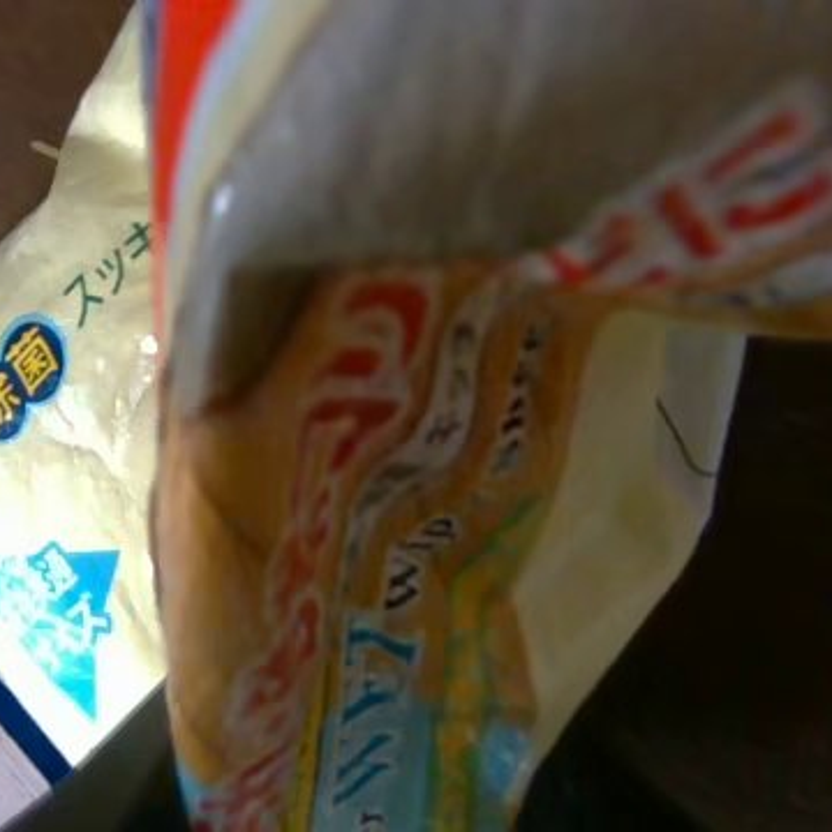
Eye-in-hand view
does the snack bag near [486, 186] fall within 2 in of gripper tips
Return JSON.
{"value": false}
